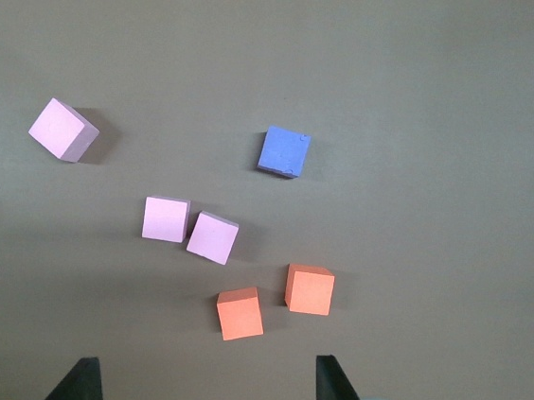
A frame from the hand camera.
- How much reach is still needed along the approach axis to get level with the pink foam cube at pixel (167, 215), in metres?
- Roughly 0.373 m
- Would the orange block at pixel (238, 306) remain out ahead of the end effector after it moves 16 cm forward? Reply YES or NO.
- YES
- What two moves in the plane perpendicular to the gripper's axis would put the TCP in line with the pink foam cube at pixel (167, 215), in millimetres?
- Left by 81 mm and up by 36 mm
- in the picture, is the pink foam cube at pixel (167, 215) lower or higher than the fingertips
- Higher
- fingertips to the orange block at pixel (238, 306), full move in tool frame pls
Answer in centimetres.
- Right by 2.2 cm, down by 10.2 cm and forward by 37.4 cm
